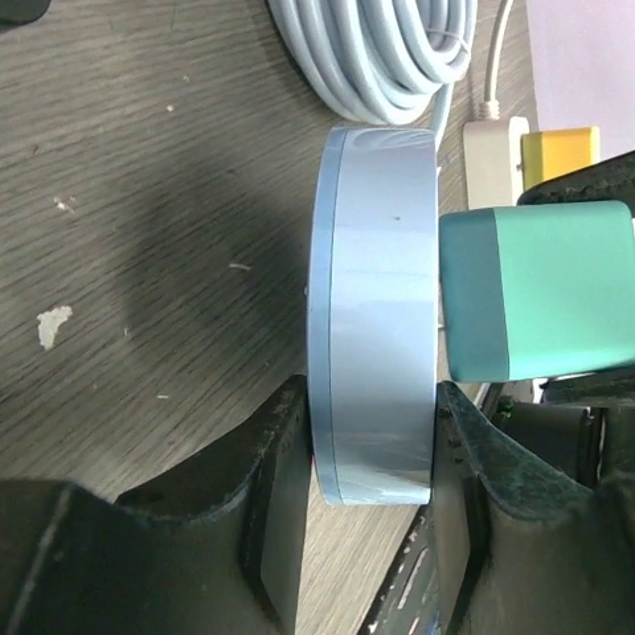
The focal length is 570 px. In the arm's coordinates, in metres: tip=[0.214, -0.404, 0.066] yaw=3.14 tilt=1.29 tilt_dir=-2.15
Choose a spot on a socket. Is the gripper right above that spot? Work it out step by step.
Socket: pixel (494, 164)
Spot straight below the gripper: (215, 385)
Error right in the picture ≈ 0.214 m
Error up in the picture ≈ 0.128 m
Picture right, in the arm's axes = (cos(yaw), sin(yaw)) = (cos(3.14), sin(3.14)) = (-1.000, 0.002)
Picture up, in the arm's axes = (-sin(yaw), cos(yaw)) = (-0.002, -1.000)
Move = error right × picture right + error up × picture up = 0.214 × (-1.000, 0.002) + 0.128 × (-0.002, -1.000) = (-0.214, -0.128) m
Goal = tip + move = (0.214, -0.404) + (-0.214, -0.128) = (0.000, -0.532) m
Distance to move = √((-0.214)² + (-0.128)²) = 0.249 m
Lined up (within 0.02 m)? 0.249 ≥ 0.02, so no
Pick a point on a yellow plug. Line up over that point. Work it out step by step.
Yellow plug: pixel (560, 151)
Spot straight below the gripper: (215, 385)
Error right in the picture ≈ 0.233 m
Error up in the picture ≈ 0.137 m
Picture right, in the arm's axes = (cos(yaw), sin(yaw)) = (cos(3.14), sin(3.14)) = (-1.000, 0.002)
Picture up, in the arm's axes = (-sin(yaw), cos(yaw)) = (-0.002, -1.000)
Move = error right × picture right + error up × picture up = 0.233 × (-1.000, 0.002) + 0.137 × (-0.002, -1.000) = (-0.233, -0.137) m
Goal = tip + move = (0.214, -0.404) + (-0.233, -0.137) = (-0.019, -0.541) m
Distance to move = √((-0.233)² + (-0.137)²) = 0.270 m
Lined up before the move (within 0.02 m)? 0.270 ≥ 0.02, so no
